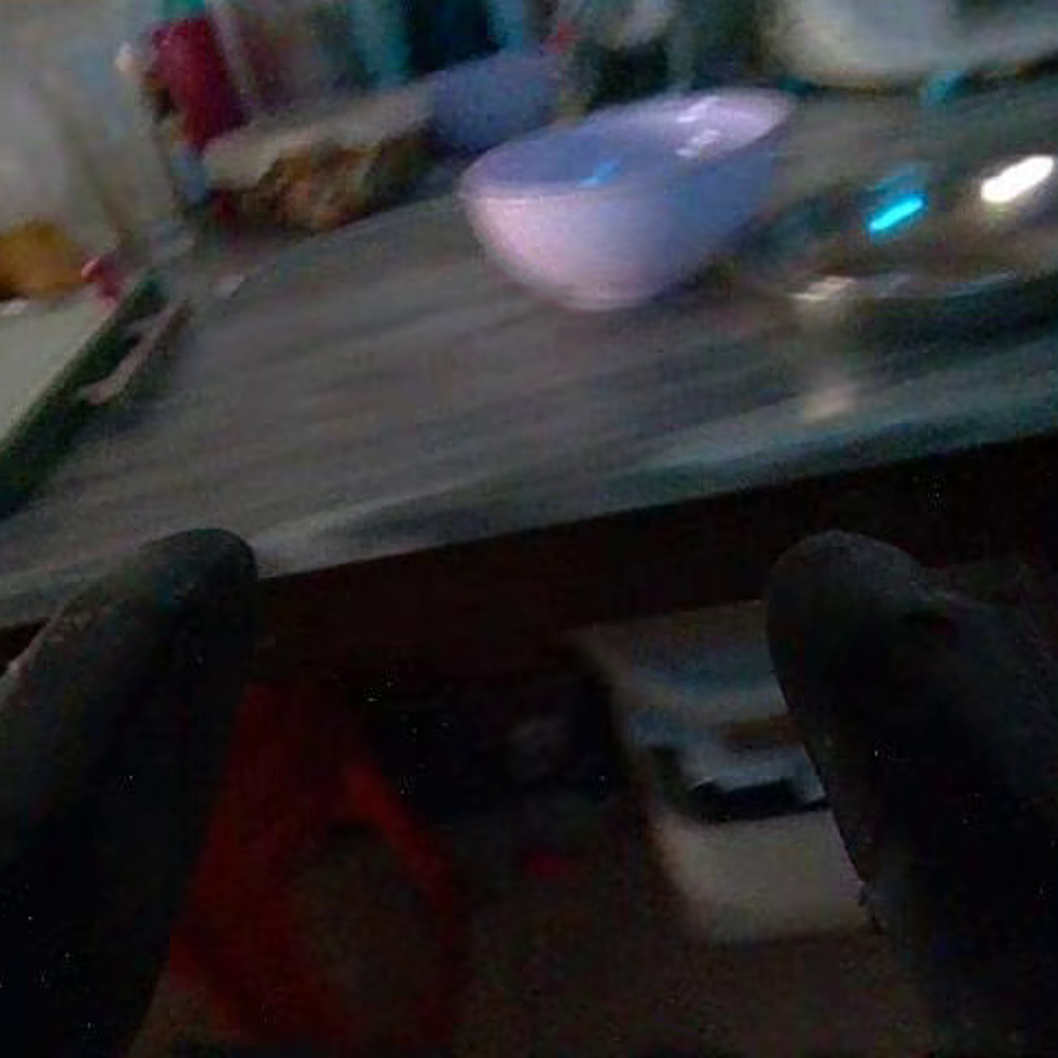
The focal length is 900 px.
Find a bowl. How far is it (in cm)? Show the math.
Position in the image: (576, 219)
Edges: (489, 251), (775, 156)
Apparent size = √((775 − 489)² + (251 − 156)²) = 301 px
Real size ≈ 12.0 cm
Distance = focal length × real size ÷ apparent size = 900 × 12.0 ÷ 301 = 35.9 cm
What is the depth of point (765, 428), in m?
0.289
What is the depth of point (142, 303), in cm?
54.5
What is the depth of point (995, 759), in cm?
6.4
